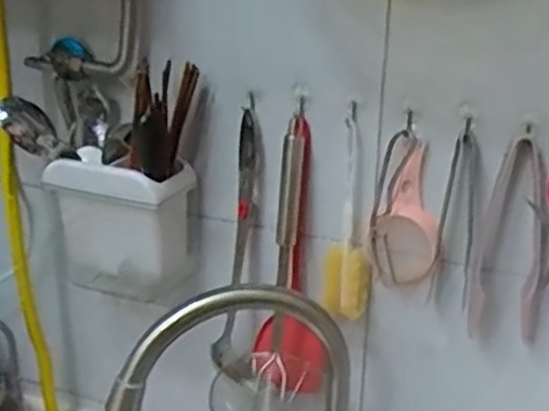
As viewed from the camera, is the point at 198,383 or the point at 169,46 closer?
the point at 169,46

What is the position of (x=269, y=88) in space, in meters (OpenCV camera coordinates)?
(-0.005, -0.121, 0.763)

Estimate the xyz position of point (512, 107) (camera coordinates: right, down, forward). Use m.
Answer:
(0.221, -0.092, 0.660)

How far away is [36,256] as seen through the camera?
0.956m

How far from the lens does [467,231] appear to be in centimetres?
71.5

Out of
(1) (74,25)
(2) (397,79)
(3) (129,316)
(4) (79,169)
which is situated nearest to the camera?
(2) (397,79)

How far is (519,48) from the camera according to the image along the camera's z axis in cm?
63.7

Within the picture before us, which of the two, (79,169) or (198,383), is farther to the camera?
(198,383)

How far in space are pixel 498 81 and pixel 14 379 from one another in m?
0.766

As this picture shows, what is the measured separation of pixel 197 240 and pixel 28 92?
24.6cm

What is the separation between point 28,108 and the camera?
31.98 inches

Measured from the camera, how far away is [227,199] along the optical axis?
0.864 meters

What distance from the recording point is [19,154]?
33.07 inches

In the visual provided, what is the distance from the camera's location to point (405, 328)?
76.8 cm

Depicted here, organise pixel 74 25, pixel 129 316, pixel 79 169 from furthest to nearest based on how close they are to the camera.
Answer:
pixel 129 316 > pixel 74 25 > pixel 79 169

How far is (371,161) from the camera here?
735 millimetres

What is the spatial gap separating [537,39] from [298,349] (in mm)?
422

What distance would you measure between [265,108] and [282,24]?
8.7cm

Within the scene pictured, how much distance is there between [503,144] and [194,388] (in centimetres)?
50.3

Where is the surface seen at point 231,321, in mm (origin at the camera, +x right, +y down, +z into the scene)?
(-47, 130, 820)

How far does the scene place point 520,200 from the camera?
684 millimetres

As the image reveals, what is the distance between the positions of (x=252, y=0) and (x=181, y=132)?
6.14 inches

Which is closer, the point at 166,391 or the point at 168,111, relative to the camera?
the point at 168,111
